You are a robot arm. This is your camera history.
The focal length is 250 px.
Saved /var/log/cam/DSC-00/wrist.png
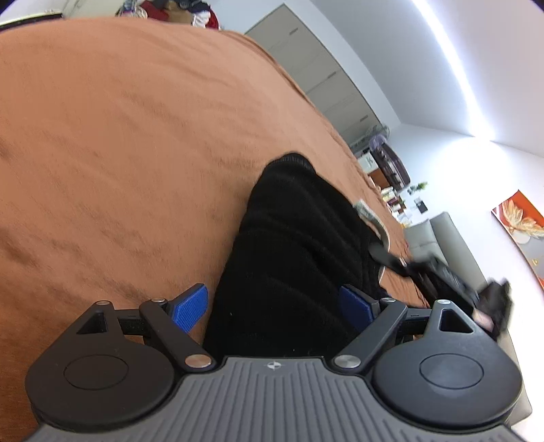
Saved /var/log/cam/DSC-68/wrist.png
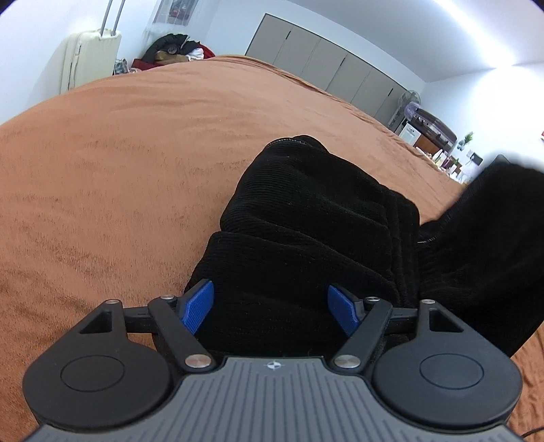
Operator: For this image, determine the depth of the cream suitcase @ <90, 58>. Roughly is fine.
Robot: The camera is 3 ft from the cream suitcase @ <90, 58>.
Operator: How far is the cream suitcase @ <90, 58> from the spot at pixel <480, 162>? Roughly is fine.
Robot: Roughly 10 ft.
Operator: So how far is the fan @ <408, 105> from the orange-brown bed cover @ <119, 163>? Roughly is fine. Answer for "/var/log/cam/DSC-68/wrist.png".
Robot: They're about 11 ft apart.
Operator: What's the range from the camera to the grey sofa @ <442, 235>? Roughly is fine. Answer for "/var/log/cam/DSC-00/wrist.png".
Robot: It's 6 ft away.
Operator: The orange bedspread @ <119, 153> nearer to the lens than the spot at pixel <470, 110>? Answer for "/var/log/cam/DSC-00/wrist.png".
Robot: yep
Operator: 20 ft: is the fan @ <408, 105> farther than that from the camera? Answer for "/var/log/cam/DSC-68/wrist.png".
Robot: nope
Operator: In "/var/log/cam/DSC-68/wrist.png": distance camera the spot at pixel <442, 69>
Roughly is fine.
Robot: 7 ft or so.
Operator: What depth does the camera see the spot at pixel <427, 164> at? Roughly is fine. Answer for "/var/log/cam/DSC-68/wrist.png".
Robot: 4 ft from the camera.
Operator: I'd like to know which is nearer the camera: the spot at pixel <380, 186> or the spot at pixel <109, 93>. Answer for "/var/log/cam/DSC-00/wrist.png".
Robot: The spot at pixel <109, 93>, it seems.
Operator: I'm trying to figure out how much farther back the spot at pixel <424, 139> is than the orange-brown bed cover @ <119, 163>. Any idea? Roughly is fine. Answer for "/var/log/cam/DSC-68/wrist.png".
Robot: I'd say 6 ft.
